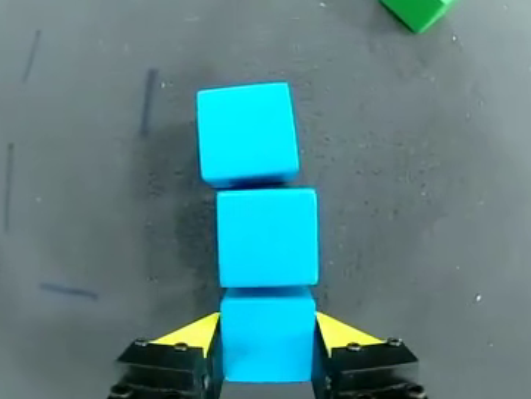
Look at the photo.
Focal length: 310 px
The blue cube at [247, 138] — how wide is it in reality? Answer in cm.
3.0

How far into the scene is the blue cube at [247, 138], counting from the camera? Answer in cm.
9.3

